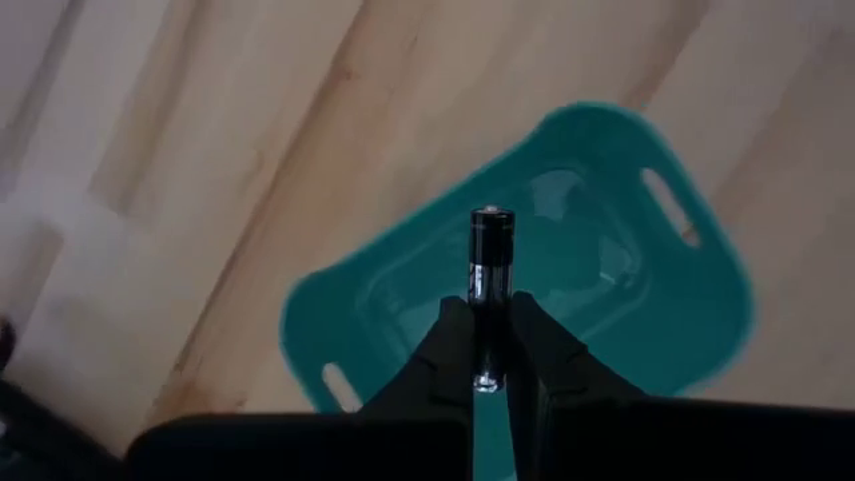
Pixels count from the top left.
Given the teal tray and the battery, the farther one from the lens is the teal tray.
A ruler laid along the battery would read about four centimetres.
